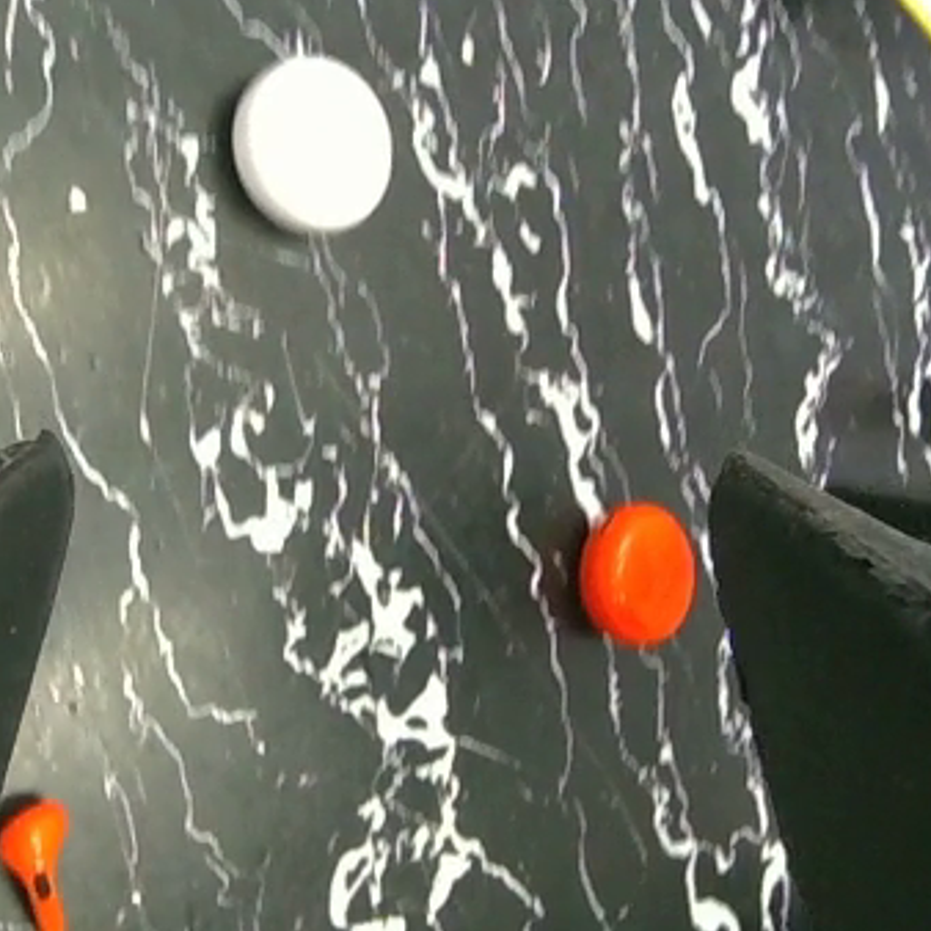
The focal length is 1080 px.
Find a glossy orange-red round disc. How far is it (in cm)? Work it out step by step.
Pixel: (640, 563)
Edges: (639, 505), (639, 645)
Apparent size = 645 - 505 = 140 px
Physical size ≈ 4.8 cm
Depth = focal length · physical size / apparent size = 1080 · 4.8 / 140 = 37.0 cm
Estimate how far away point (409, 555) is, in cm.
33.5
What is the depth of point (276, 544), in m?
0.305
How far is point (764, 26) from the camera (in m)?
0.494
